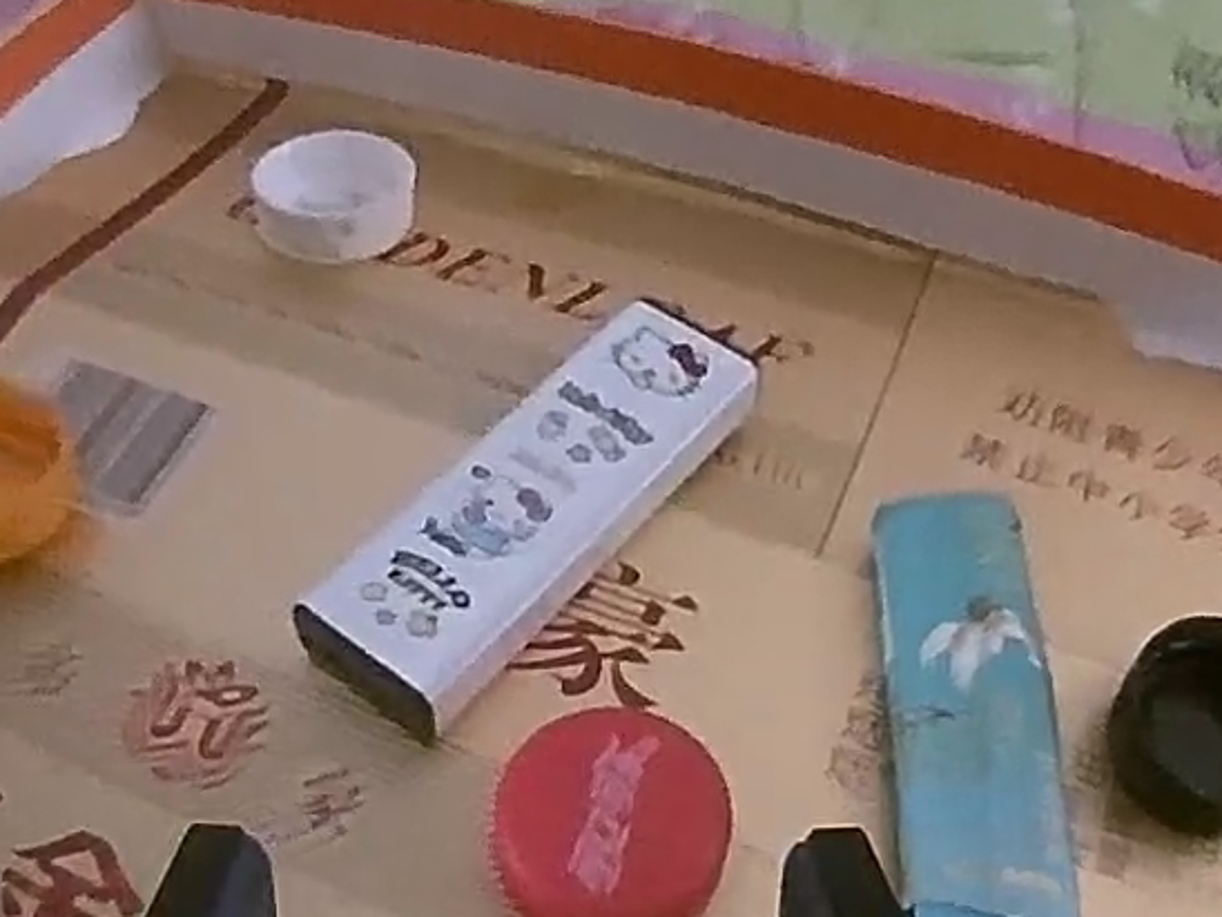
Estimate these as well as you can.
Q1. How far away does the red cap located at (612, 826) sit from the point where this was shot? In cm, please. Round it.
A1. 16 cm

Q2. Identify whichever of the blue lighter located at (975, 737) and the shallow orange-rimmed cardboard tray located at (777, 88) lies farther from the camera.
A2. The shallow orange-rimmed cardboard tray

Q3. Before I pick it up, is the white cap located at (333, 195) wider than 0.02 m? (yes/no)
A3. Yes

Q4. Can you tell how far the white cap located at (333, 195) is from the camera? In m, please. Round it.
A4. 0.25 m

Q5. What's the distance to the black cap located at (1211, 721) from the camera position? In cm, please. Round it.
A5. 18 cm

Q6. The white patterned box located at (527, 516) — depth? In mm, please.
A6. 193 mm

